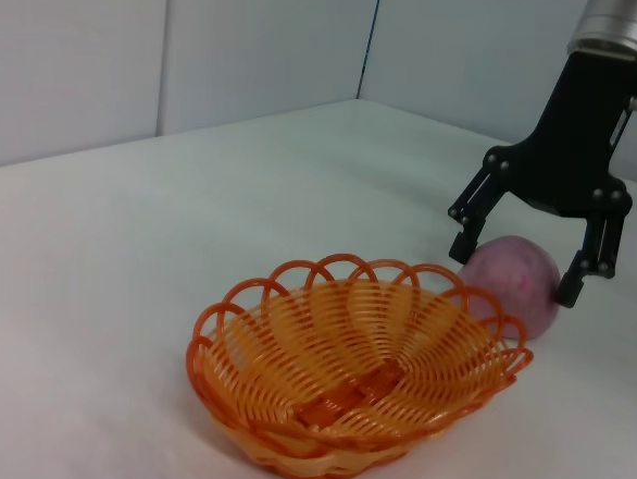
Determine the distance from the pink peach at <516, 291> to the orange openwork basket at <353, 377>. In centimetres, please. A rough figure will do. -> Around 11cm
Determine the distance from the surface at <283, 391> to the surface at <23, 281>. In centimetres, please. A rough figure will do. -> Around 16cm
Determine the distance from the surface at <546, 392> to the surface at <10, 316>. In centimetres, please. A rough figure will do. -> Around 27cm
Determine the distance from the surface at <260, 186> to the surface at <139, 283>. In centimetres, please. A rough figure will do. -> Around 19cm
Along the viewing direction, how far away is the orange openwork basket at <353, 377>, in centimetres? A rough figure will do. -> Around 32cm
